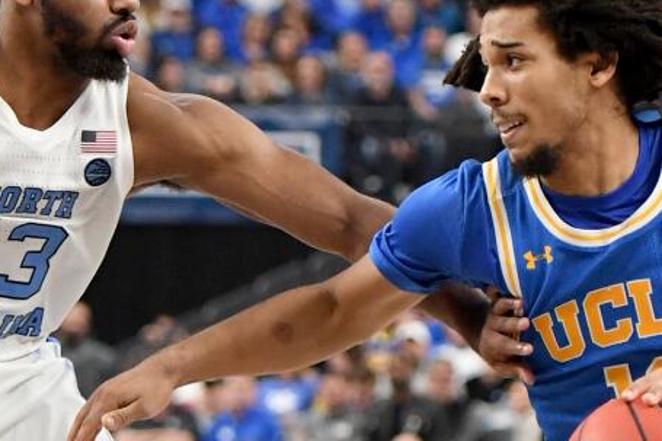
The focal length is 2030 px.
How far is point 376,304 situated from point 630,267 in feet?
2.19

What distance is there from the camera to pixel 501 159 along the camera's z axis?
4656 millimetres

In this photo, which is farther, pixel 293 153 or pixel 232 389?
pixel 232 389

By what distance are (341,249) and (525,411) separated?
722 cm

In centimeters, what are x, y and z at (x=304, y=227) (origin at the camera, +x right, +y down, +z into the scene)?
(-7, 2, 540)

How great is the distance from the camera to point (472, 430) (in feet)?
41.5

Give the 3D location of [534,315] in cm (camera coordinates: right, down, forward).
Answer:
(46, 21, 458)

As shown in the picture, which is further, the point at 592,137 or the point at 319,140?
the point at 319,140

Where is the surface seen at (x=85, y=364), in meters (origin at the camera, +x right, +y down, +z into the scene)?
(-1.61, 0.94, 13.28)

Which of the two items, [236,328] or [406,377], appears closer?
[236,328]

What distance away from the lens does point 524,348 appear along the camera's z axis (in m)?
4.57

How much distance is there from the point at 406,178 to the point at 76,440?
10.4 meters

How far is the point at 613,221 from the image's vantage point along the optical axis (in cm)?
450

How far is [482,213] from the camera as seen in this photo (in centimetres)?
461

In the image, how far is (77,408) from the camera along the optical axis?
17.0ft

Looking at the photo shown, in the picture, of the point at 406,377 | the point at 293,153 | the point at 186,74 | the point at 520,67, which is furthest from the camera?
the point at 186,74

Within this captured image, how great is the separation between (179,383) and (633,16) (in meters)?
1.34

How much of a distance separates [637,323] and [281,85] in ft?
36.1

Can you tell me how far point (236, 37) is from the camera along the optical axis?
16397 mm

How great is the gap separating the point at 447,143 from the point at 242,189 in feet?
31.4

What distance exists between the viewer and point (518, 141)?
4468 mm

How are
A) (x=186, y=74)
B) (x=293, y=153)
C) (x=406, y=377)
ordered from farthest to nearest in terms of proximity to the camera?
(x=186, y=74), (x=406, y=377), (x=293, y=153)

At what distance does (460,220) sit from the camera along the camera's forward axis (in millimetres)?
4619
